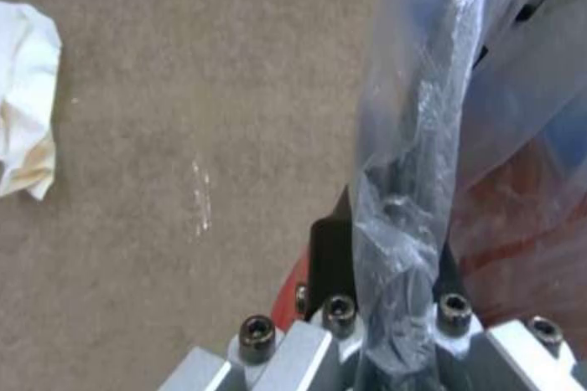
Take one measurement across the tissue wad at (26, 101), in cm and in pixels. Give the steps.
Real span: about 21.4 cm
Opposite edges: (10, 2), (42, 199)
Span in the image = sqrt((42 - 10)^2 + (199 - 2)^2) = 200 px
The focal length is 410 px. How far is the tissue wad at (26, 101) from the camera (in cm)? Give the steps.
Depth = focal length * real span / span in the image = 410 * 21.4 / 200 = 43.9 cm
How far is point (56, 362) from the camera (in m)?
0.392
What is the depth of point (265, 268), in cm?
49.1
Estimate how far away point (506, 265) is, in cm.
21.2
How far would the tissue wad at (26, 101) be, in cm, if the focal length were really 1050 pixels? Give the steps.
Depth = focal length * real span / span in the image = 1050 * 21.4 / 200 = 112.3 cm
